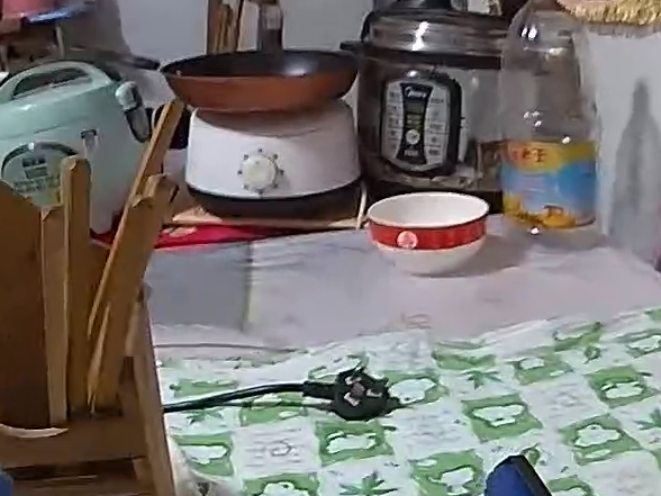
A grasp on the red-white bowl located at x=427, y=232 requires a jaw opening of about 0.110 m.
